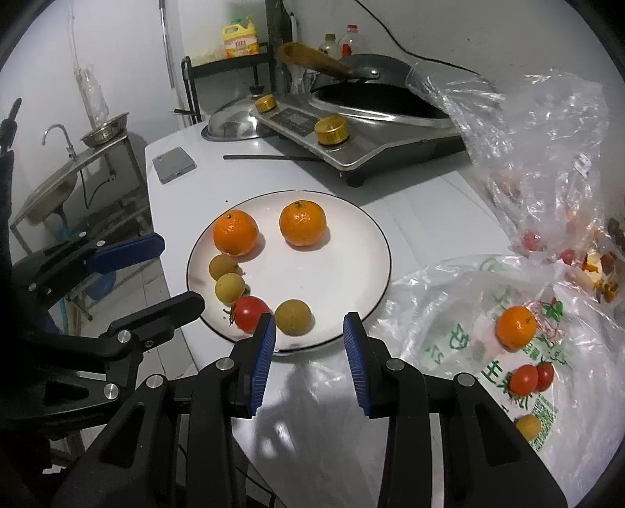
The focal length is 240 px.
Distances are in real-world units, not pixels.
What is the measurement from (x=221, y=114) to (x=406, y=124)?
1.527 feet

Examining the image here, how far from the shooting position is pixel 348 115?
309mm

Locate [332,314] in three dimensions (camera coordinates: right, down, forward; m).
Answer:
(0.019, 0.046, 0.185)

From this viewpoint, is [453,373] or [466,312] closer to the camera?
[453,373]

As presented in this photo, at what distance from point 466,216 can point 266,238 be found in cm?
26.1

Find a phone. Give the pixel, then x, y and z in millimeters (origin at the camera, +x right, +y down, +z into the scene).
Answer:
(174, 164), at (-271, -184, 406)

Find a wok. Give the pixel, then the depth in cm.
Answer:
[384, 99], 32.4 cm

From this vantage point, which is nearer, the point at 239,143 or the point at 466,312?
the point at 466,312

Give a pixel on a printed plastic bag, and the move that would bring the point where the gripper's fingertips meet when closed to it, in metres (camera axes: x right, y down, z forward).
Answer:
(449, 312), offset (0.114, 0.010, 0.041)

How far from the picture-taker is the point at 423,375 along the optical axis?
7.3 centimetres

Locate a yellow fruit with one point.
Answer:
[528,426]

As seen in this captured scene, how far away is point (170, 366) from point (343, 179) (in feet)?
3.277

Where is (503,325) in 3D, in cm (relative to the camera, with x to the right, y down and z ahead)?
(16.9, 6.1, 15.2)

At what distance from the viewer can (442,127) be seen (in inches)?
11.38

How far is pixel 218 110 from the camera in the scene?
1.738 feet

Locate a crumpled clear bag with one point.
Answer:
[547,136]

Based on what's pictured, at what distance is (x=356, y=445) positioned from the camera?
122 mm

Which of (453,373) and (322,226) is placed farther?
(322,226)

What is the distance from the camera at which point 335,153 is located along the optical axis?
0.252 metres

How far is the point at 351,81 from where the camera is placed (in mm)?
361

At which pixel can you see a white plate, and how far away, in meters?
[332, 266], 0.219 meters

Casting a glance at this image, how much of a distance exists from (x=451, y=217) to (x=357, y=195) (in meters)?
0.130

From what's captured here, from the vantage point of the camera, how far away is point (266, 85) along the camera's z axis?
3.126 ft
